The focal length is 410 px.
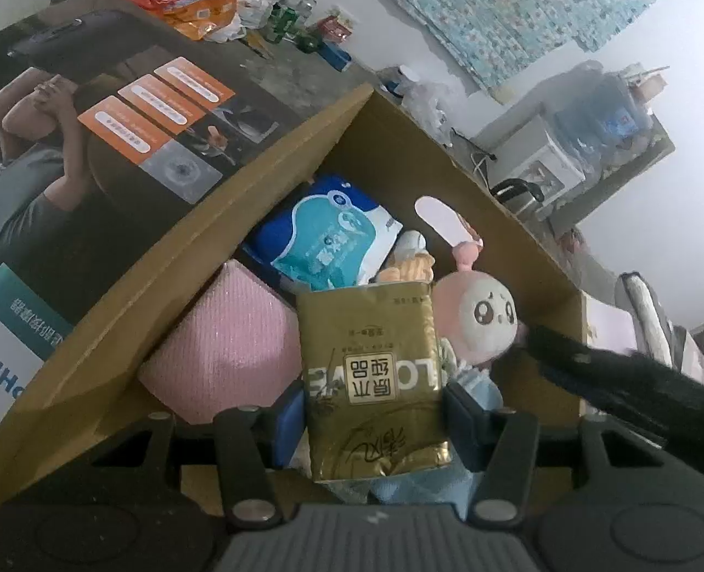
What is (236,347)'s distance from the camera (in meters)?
0.239

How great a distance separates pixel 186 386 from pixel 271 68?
1283 millimetres

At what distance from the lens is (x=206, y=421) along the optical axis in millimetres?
214

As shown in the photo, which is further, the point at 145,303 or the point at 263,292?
the point at 263,292

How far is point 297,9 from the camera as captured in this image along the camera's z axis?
4.312 feet

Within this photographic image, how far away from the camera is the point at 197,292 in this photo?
0.815 ft

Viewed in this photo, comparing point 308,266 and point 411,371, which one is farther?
point 308,266

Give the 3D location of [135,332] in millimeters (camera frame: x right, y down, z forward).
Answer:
(-97, 20, 164)

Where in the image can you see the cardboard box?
[152, 300]

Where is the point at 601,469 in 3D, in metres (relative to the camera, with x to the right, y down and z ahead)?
(0.049, 0.036, 0.064)

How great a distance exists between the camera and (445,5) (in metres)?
1.269

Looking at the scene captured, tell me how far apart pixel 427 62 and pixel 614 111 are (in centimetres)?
77.7

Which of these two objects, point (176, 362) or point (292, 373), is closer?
point (176, 362)

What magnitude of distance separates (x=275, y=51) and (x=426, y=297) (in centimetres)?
144.7

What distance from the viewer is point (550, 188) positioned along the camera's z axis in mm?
1551

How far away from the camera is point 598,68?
129.3 cm

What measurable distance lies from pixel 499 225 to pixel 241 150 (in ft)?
0.930

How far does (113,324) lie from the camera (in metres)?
0.131

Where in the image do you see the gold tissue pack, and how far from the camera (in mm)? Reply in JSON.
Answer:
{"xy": [375, 380], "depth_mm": 130}
